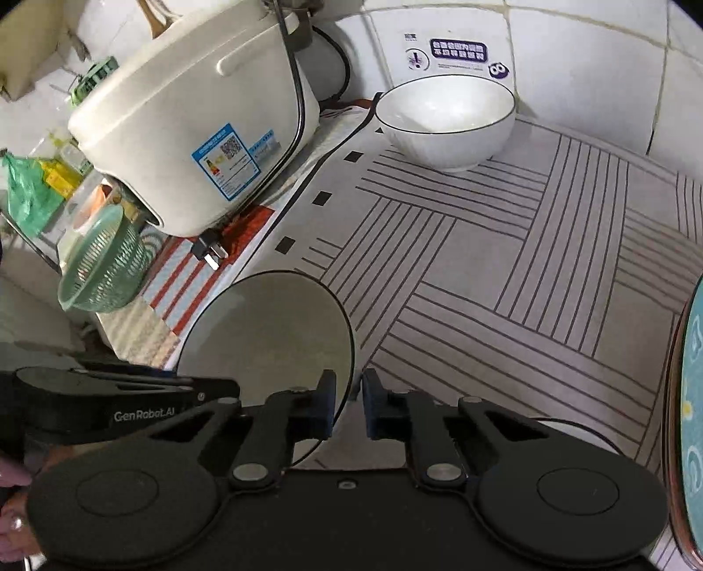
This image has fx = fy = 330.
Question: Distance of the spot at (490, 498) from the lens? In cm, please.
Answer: 4.7

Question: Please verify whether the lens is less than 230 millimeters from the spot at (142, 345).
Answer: nope

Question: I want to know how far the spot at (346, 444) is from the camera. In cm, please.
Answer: 18.2

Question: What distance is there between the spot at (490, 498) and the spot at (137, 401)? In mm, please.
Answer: 122

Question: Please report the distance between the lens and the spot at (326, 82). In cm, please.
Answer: 35.0

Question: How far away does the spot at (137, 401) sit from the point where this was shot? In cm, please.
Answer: 10.5

